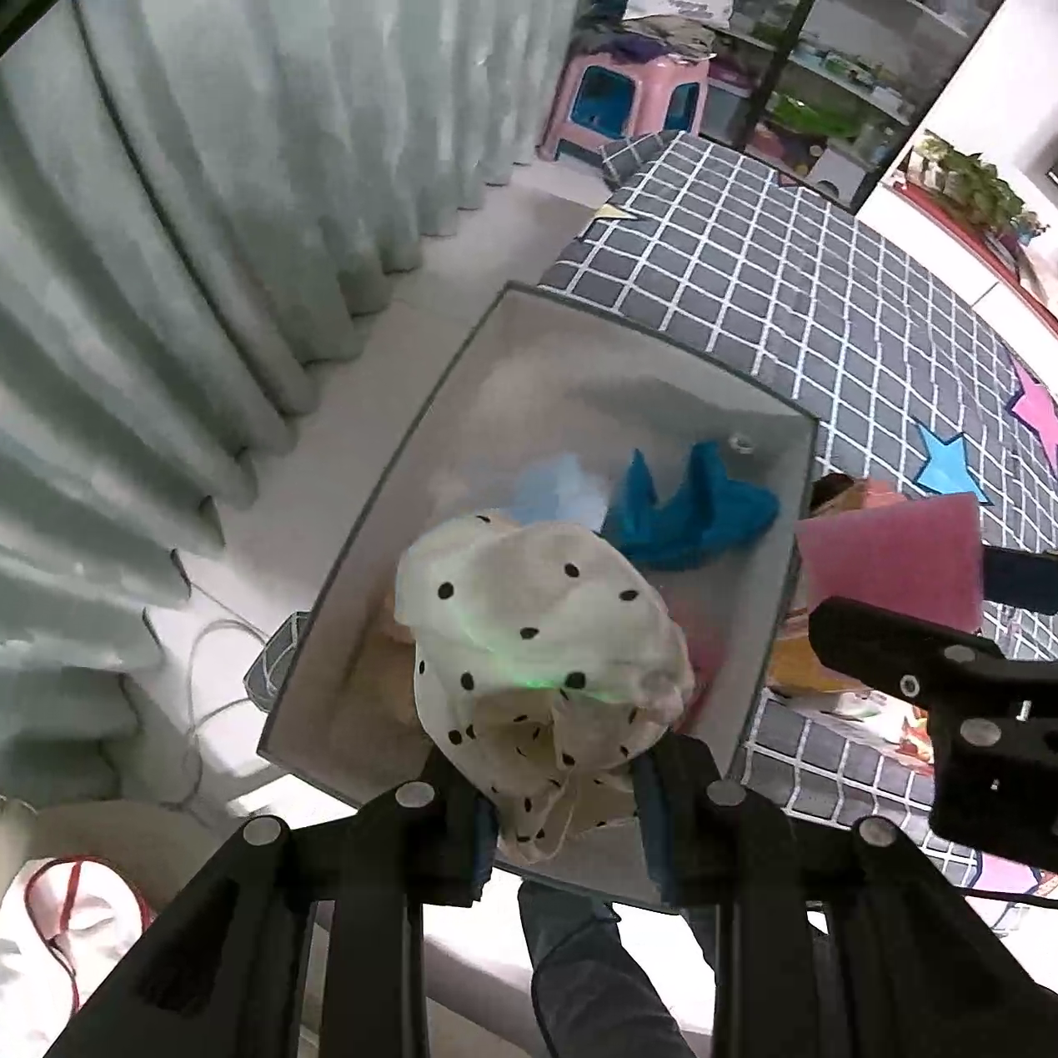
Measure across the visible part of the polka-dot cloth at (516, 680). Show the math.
Physical size: about 5.3 cm
Edges: (427, 737), (657, 592)
Size in pixels = sqrt((657 - 427)^2 + (737 - 592)^2) = 272 px
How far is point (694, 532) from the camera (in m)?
0.315
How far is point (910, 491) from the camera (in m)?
0.401
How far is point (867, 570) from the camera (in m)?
0.119
